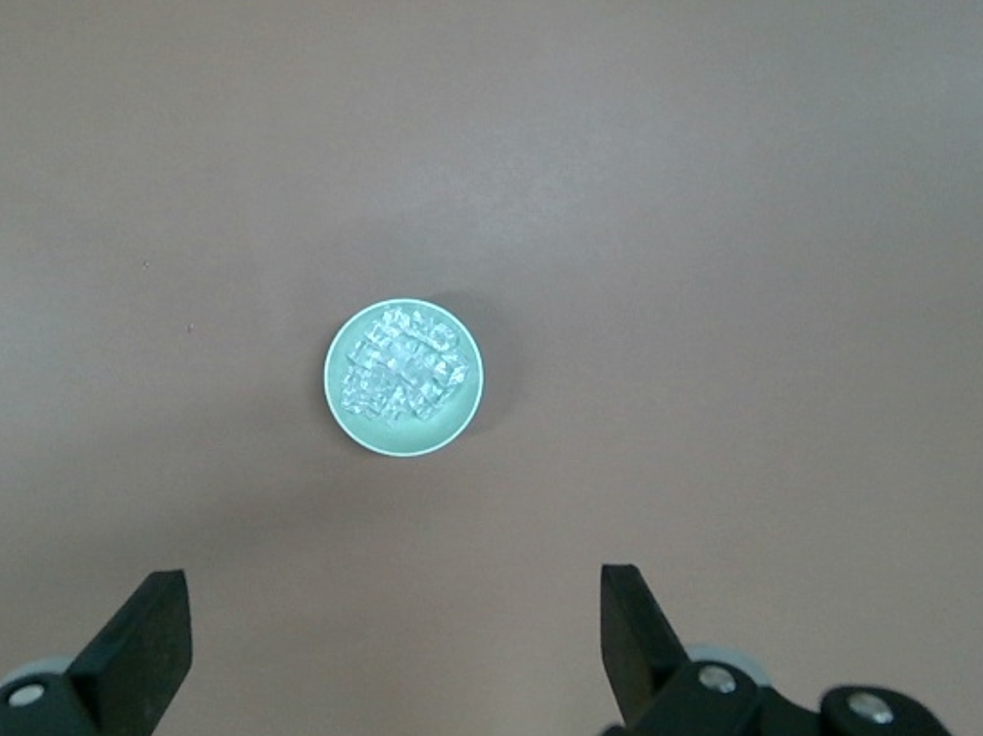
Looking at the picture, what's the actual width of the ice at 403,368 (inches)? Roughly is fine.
roughly 4 in

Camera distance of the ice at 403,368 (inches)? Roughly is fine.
roughly 24 in

